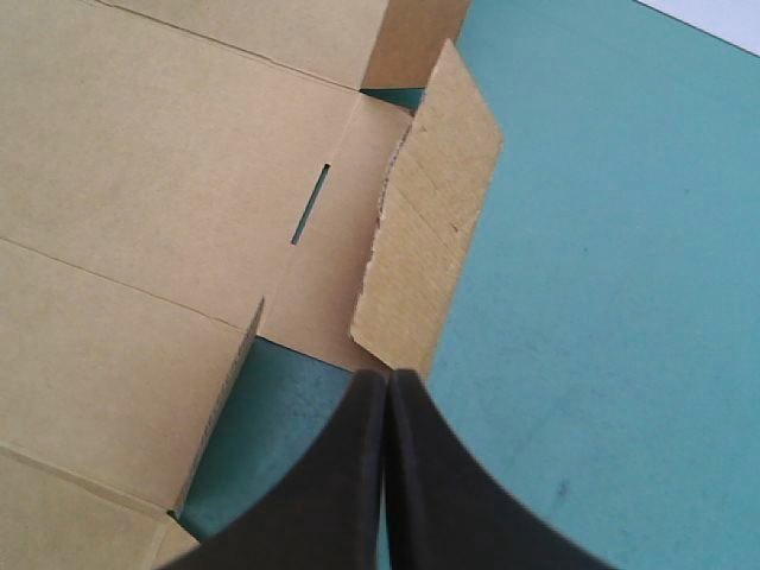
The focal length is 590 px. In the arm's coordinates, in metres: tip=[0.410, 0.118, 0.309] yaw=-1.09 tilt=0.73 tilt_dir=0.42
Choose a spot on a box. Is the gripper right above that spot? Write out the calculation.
Box: at (196, 154)
Where the gripper would land: (354, 455)
Offset right in the image ≈ -0.108 m
Offset up in the image ≈ 0.182 m
Image right, in the arm's axes = (cos(yaw), sin(yaw)) = (cos(-1.09), sin(-1.09)) = (0.462, -0.887)
Image up, in the arm's axes = (-sin(yaw), cos(yaw)) = (0.887, 0.462)
Move = offset right · image right + offset up · image up = -0.108 · (0.462, -0.887) + 0.182 · (0.887, 0.462) = (0.112, 0.180) m
Goal = tip + move = (0.410, 0.118) + (0.112, 0.180) = (0.522, 0.298) m
Distance to move = √(0.112² + 0.180²) = 0.212 m
Lined up (within 0.02 m)? 0.212 ≥ 0.02, so no
